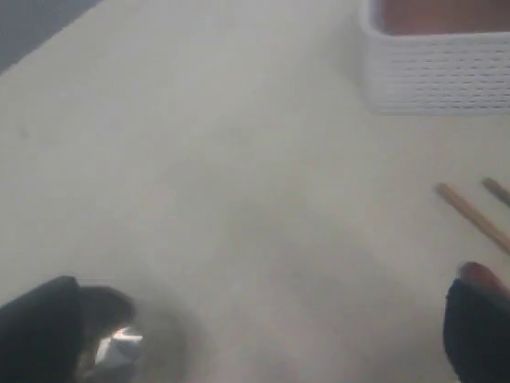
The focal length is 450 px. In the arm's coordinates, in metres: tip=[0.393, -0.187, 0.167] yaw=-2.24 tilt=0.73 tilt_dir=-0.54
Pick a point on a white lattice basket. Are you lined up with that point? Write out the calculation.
White lattice basket: pixel (500, 72)
Where the gripper would land if lowered straight down: (304, 348)
Offset right in the picture ~ 0.133 m
Offset up in the picture ~ 0.167 m
Picture right, in the arm's axes = (cos(yaw), sin(yaw)) = (cos(-2.24), sin(-2.24)) = (-0.620, -0.784)
Picture up, in the arm's axes = (-sin(yaw), cos(yaw)) = (0.784, -0.620)
Move = offset right * picture right + offset up * picture up = 0.133 * (-0.620, -0.784) + 0.167 * (0.784, -0.620) = (0.048, -0.208) m
Goal = tip + move = (0.393, -0.187) + (0.048, -0.208) = (0.441, -0.395) m
Length of the move = sqrt(0.048**2 + (-0.208)**2) = 0.213 m
Lined up (within 0.02 m)? 0.213 >= 0.02, so no
